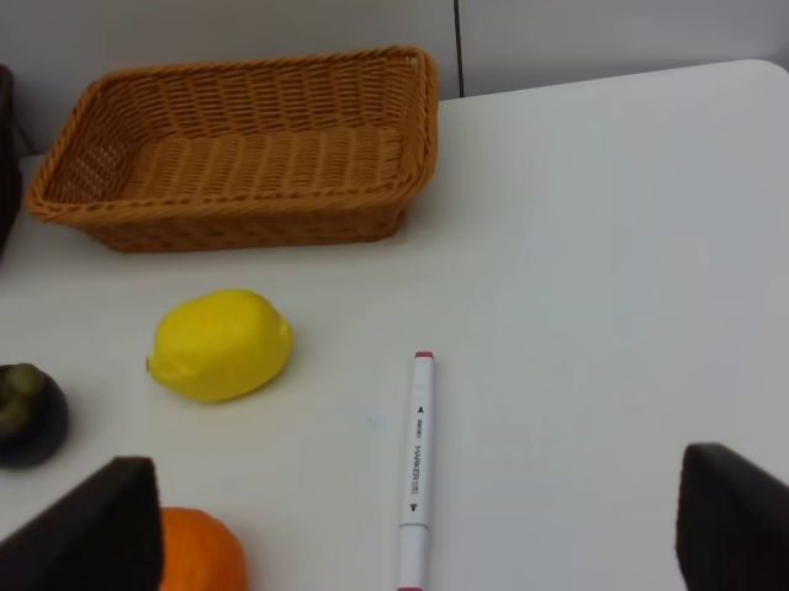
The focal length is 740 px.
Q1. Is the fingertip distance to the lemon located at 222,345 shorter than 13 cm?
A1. no

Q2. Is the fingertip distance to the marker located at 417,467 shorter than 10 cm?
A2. no

